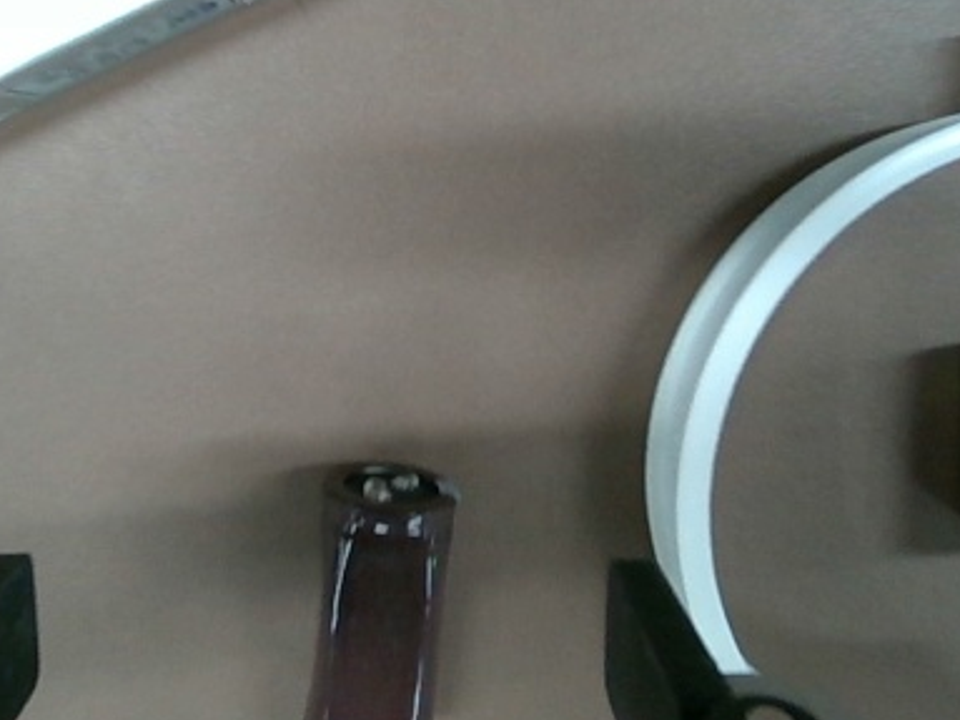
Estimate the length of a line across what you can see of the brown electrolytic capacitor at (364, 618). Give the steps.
Real span ~ 2.5 cm
Opposite edges: (320, 615), (438, 625)
Span in the image = sqrt((438 - 320)**2 + (625 - 615)**2) = 118 px
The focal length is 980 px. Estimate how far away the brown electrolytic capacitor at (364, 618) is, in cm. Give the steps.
Depth = focal length * real span / span in the image = 980 * 2.5 / 118 = 20.8 cm
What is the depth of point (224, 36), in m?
0.217
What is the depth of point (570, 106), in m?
0.218
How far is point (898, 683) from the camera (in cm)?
23.2
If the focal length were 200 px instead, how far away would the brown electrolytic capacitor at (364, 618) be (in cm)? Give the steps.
Depth = focal length * real span / span in the image = 200 * 2.5 / 118 = 4.2 cm
